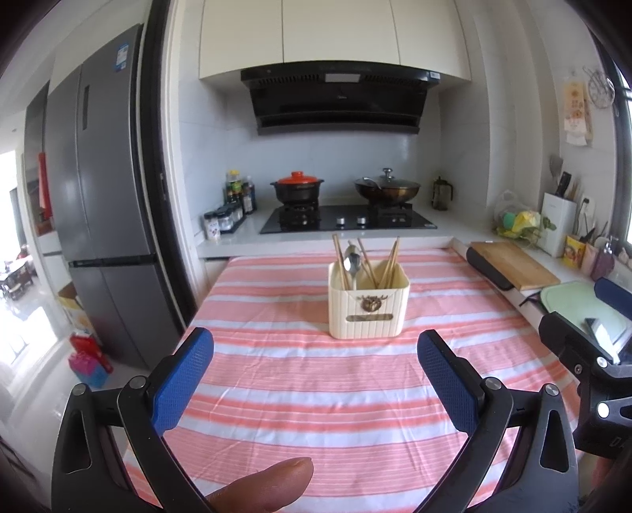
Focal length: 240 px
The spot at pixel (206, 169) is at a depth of 38.6 inches.
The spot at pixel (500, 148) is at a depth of 30.5 inches.
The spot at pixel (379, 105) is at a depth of 40.4 inches.
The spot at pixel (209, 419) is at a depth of 12.5 inches.
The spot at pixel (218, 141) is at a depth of 43.2 inches.
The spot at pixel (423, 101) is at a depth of 38.5 inches.
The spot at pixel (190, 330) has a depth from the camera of 20.9 inches.
